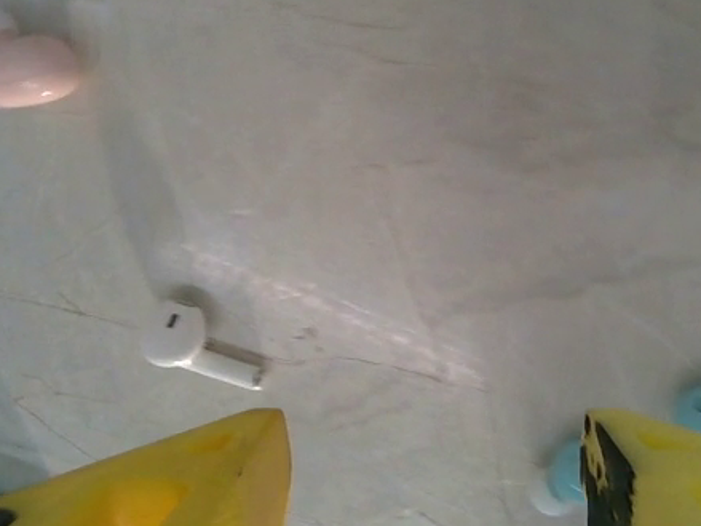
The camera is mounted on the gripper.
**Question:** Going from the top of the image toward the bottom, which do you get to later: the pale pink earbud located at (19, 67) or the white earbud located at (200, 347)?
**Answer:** The white earbud

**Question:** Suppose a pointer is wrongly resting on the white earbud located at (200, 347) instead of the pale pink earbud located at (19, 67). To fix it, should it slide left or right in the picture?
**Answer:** Left

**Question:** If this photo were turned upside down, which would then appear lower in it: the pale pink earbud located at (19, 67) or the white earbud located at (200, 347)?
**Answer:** The pale pink earbud

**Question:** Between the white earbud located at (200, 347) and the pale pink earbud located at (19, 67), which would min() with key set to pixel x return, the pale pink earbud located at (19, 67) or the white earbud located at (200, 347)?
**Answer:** The pale pink earbud

